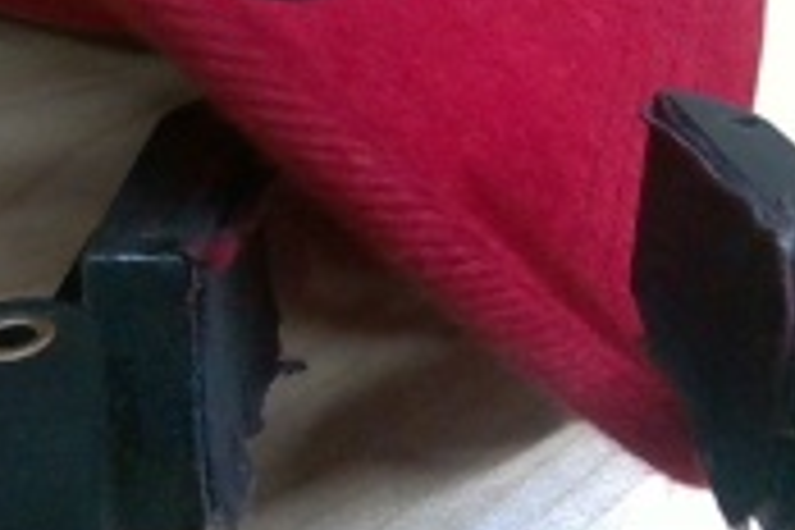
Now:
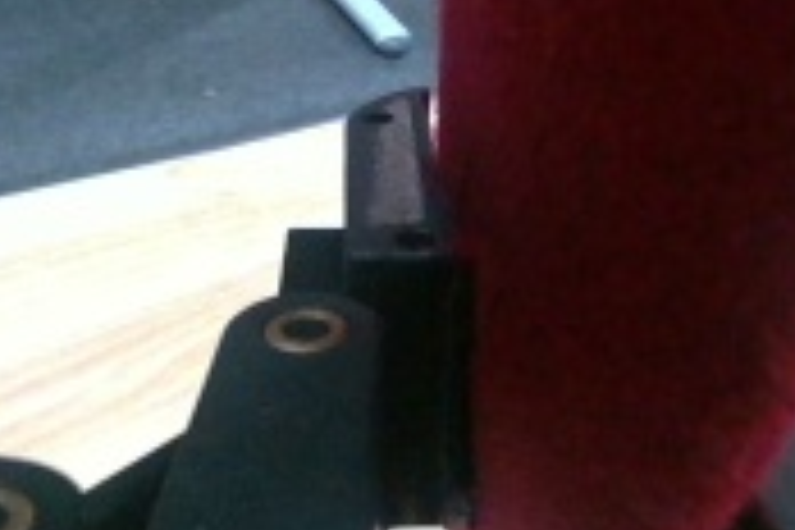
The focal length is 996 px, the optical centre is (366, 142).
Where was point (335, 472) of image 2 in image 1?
on the gripper
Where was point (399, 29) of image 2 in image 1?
out of view
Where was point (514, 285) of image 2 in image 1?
on the gripper
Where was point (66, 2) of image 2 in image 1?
out of view
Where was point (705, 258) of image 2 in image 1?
on the gripper
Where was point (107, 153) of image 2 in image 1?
out of view
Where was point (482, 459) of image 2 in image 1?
on the gripper
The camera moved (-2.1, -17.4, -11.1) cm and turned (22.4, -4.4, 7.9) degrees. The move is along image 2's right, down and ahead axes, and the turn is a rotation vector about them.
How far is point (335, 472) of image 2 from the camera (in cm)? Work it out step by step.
In image 1: it moves with the camera, so can't triangulate
Depth by eye ≈ 6.1 cm
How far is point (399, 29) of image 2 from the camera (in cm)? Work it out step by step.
In image 1: out of view, so can't triangulate
Depth by eye ≈ 178.4 cm
